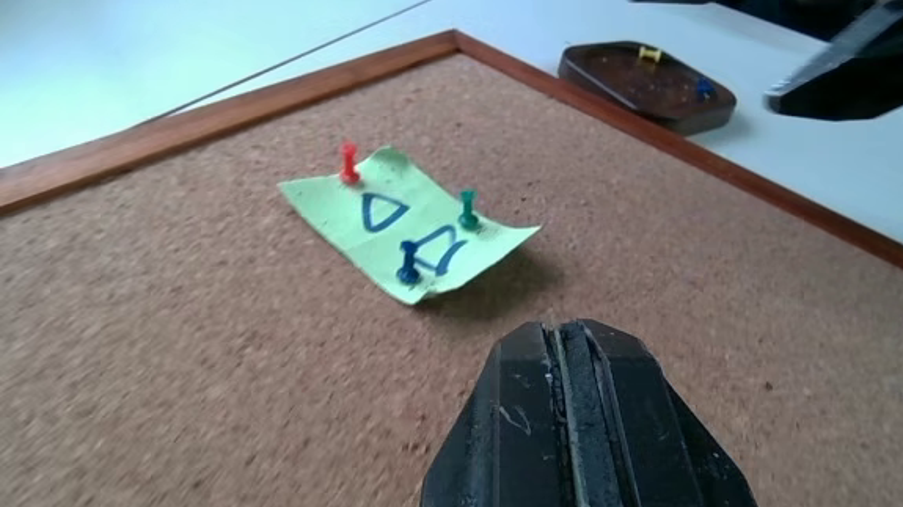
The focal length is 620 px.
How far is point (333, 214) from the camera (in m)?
0.207
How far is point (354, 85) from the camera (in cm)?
27.7
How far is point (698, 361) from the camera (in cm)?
19.3
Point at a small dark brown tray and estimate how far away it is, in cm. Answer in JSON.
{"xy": [630, 104], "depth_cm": 32.0}
